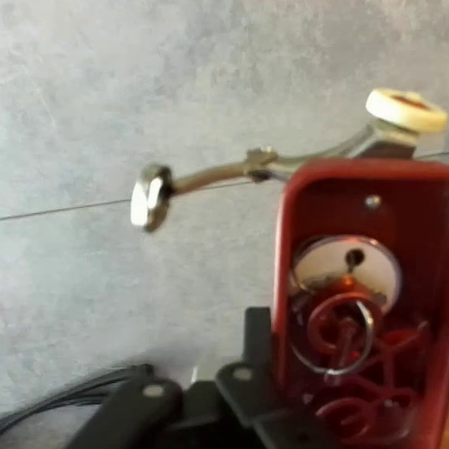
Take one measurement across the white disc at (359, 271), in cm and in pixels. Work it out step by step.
Physical size ~ 2.8 cm
Endpoints: (295, 258), (401, 280)
Size in the image = sqrt((401 - 295)**2 + (280 - 258)**2) = 108 px
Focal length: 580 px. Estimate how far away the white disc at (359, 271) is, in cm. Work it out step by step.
Depth = focal length * physical size / size in the image = 580 * 2.8 / 108 = 15.0 cm
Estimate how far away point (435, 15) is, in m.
0.267
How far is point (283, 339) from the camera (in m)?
0.146
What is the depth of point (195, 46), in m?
0.263
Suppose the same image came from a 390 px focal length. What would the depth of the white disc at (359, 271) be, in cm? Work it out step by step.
Depth = focal length * physical size / size in the image = 390 * 2.8 / 108 = 10.1 cm
